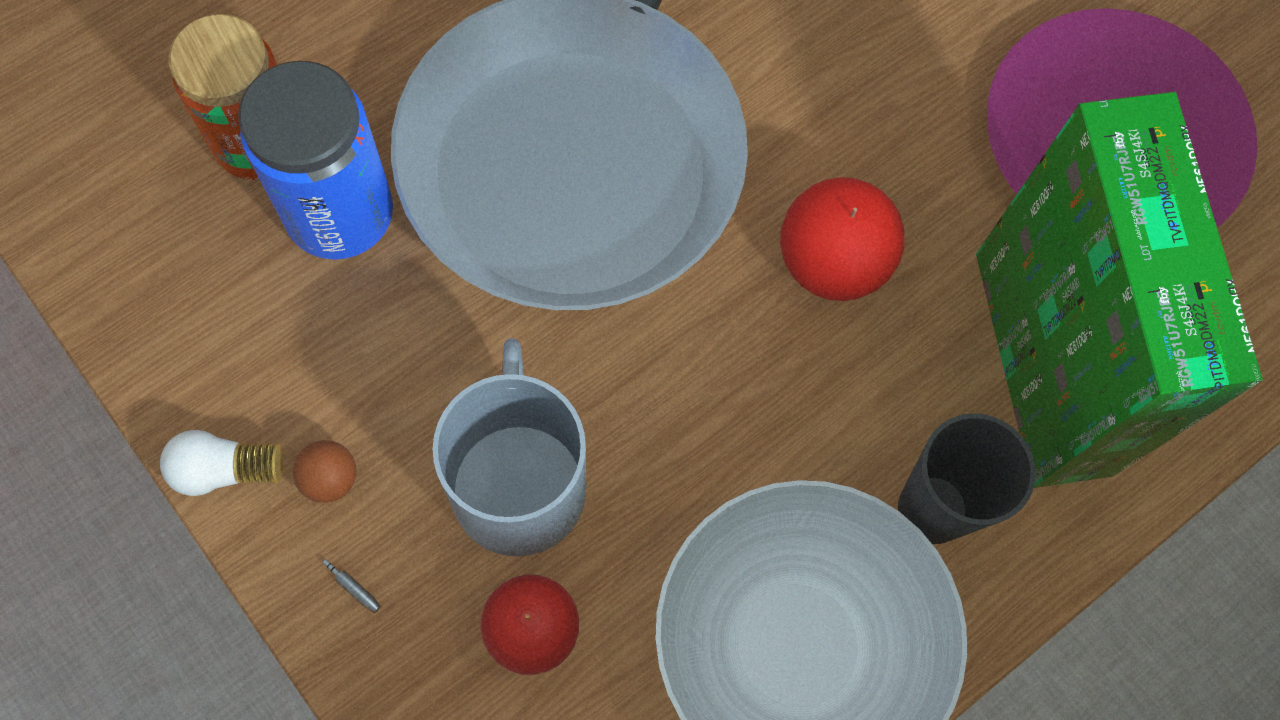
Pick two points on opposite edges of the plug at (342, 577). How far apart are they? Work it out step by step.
Physical size ~ 4.7 cm
Opposite edges: (324, 560), (377, 610)
Apparent size = sqrt((377 - 324)**2 + (610 - 560)**2) = 73 px
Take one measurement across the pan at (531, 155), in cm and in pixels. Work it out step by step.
Physical size ~ 24.0 cm
Opposite edges: (391, 155), (747, 155)
Apparent size = 747 - 391 = 356 px
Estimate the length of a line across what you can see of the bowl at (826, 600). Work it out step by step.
Physical size ~ 18.0 cm
Opposite edges: (659, 600), (960, 600)
Apparent size = 960 - 659 = 301 px
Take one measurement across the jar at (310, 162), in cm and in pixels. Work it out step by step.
Physical size ~ 7.3 cm
Opposite edges: (263, 186), (370, 133)
Apparent size = sqrt((370 - 263)**2 + (186 - 133)**2) = 119 px
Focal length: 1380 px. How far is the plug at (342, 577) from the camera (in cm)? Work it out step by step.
Depth = focal length * physical size / apparent size = 1380 * 4.7 / 73 = 88.8 cm
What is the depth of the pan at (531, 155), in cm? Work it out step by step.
Depth = focal length * physical size / apparent size = 1380 * 24.0 / 356 = 93.0 cm
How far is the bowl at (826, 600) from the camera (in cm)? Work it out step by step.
Depth = focal length * physical size / apparent size = 1380 * 18.0 / 301 = 82.5 cm
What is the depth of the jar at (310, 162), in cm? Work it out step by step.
Depth = focal length * physical size / apparent size = 1380 * 7.3 / 119 = 84.7 cm
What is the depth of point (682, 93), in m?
0.984
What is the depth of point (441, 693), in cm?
86.1
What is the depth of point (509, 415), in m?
0.883
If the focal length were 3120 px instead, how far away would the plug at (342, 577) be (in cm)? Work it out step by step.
Depth = focal length * physical size / apparent size = 3120 * 4.7 / 73 = 200.9 cm
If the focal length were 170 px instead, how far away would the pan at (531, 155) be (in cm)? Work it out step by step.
Depth = focal length * physical size / apparent size = 170 * 24.0 / 356 = 11.5 cm
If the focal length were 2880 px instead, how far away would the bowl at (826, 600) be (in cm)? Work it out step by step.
Depth = focal length * physical size / apparent size = 2880 * 18.0 / 301 = 172.2 cm
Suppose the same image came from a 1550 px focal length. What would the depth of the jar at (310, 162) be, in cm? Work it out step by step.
Depth = focal length * physical size / apparent size = 1550 * 7.3 / 119 = 95.1 cm
